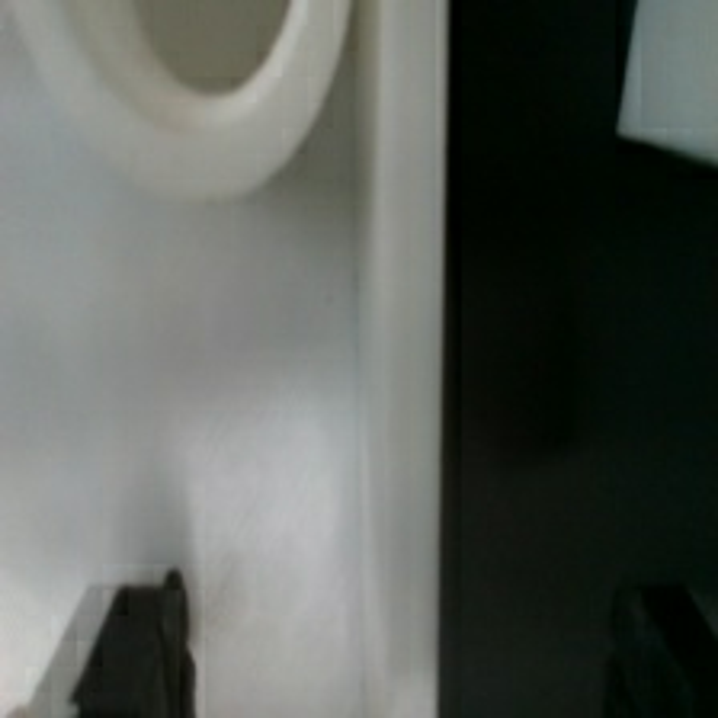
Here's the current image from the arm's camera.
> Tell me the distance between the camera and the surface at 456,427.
~9.6 cm
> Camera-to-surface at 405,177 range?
~7.6 cm
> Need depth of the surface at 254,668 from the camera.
~9.6 cm
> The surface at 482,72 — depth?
~8.6 cm
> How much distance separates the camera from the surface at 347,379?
~8.9 cm
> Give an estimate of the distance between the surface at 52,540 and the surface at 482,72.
~8.5 cm
